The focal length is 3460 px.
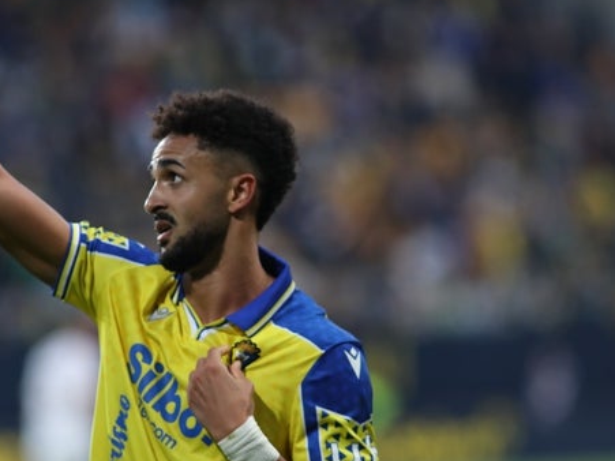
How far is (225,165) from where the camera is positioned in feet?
31.2

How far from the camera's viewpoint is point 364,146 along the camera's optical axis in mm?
38075

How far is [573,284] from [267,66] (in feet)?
19.3

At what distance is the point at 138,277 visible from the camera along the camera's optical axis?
32.2 ft

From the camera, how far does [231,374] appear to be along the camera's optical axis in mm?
8938

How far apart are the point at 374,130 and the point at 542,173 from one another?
7.43ft

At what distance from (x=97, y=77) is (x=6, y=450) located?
7138mm

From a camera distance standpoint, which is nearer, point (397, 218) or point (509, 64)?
point (397, 218)

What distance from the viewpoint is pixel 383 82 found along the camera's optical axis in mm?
40670

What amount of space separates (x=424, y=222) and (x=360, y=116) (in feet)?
9.04

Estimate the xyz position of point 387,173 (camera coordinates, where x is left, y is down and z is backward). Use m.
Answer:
(-0.87, -0.61, -37.21)

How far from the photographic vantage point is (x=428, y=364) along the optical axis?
34.4 m

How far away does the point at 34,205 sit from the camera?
9.43m

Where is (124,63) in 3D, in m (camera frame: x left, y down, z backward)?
(2.00, -1.83, -37.74)

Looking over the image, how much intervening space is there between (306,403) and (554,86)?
34.8 metres

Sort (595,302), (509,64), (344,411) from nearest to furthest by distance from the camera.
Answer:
1. (344,411)
2. (595,302)
3. (509,64)

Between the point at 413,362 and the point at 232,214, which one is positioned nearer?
the point at 232,214

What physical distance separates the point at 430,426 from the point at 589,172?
730 centimetres

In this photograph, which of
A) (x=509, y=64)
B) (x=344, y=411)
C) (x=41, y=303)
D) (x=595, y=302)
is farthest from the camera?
(x=509, y=64)

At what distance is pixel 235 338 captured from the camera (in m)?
9.41

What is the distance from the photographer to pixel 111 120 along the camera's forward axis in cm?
3609

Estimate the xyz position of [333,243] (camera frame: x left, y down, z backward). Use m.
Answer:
(-0.26, 0.13, -34.57)

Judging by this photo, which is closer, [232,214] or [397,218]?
[232,214]
